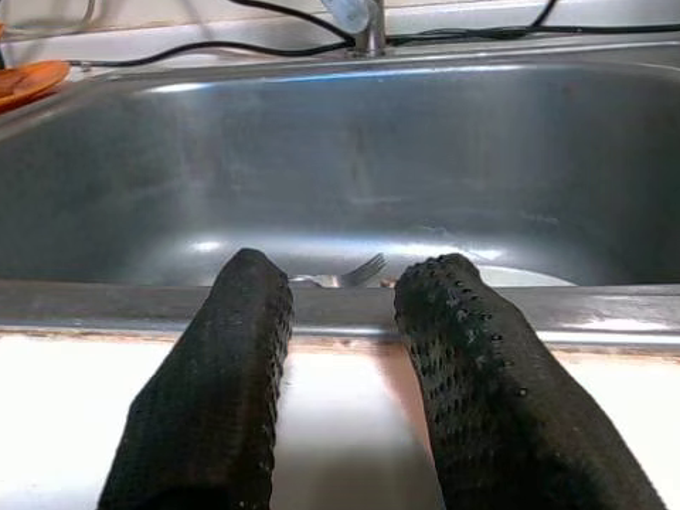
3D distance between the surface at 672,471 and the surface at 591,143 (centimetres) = 40.2
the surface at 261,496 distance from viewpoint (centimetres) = 6.5
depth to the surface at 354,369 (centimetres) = 11.3
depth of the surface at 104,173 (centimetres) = 47.0
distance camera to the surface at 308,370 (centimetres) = 11.4
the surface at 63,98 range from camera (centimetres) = 46.0
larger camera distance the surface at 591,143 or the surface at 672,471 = surface at 591,143
